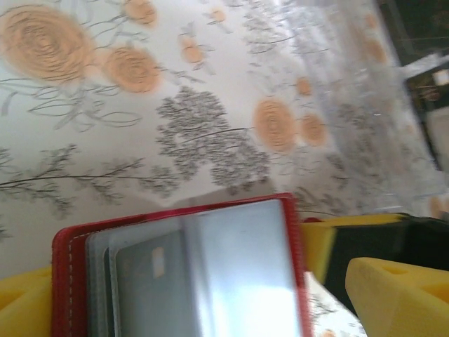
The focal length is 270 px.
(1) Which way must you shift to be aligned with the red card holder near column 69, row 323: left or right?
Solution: left
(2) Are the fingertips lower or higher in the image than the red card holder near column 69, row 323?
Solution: higher
